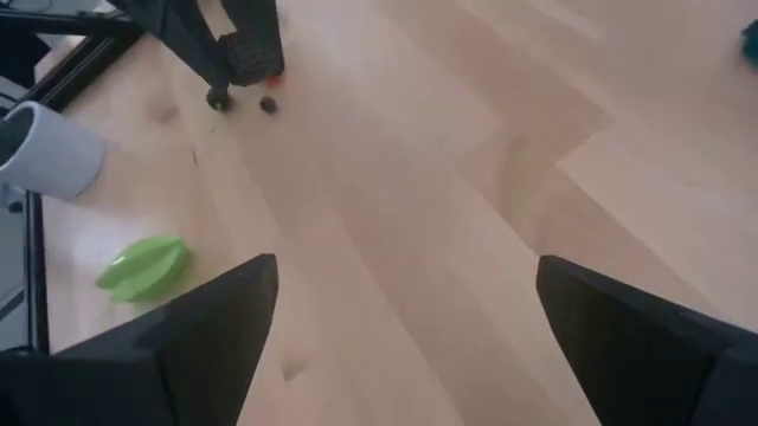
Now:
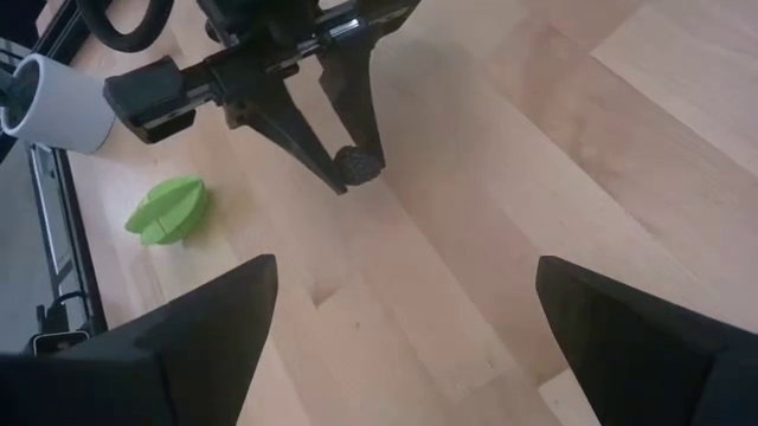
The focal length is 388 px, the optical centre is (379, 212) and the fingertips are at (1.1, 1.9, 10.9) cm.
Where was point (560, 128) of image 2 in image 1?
[527, 228]
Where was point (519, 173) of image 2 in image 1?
[489, 264]
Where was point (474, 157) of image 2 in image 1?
[448, 245]
